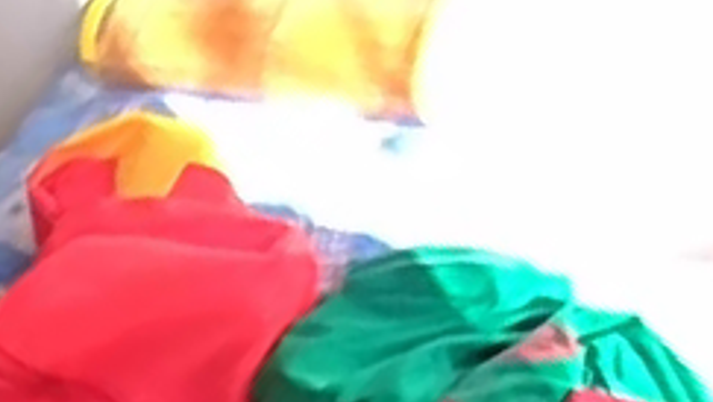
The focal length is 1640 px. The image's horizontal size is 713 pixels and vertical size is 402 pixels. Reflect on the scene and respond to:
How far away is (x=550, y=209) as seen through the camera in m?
1.716

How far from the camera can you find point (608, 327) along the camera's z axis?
1.078 metres

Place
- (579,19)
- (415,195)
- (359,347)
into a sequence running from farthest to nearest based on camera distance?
(415,195) → (579,19) → (359,347)

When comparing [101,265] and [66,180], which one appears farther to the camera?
[66,180]

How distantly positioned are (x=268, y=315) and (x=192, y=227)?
116 millimetres

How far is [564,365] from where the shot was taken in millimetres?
1036

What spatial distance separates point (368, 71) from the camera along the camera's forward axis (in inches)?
48.52

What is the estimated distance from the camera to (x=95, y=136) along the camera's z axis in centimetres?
124.4

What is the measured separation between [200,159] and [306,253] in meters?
0.124

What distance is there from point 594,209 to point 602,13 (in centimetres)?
23.0

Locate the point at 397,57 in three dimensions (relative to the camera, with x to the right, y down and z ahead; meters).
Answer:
(0.031, -0.107, 1.224)

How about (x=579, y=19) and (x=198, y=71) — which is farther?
(x=579, y=19)

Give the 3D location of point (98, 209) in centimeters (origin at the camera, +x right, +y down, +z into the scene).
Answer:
(-18.6, 0.6, 118.2)

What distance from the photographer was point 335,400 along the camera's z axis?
3.491 feet

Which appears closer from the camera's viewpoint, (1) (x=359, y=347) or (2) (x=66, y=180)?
(1) (x=359, y=347)

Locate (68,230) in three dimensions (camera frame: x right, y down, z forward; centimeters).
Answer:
(-20.6, 2.1, 117.8)

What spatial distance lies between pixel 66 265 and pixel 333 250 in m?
0.189

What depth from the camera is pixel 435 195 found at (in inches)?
68.61

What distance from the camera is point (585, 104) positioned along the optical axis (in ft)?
5.274

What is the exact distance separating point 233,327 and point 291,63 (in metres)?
0.263

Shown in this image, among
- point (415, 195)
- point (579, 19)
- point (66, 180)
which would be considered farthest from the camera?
point (415, 195)

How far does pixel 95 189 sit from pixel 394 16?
0.272m

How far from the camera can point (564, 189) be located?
168.0 cm
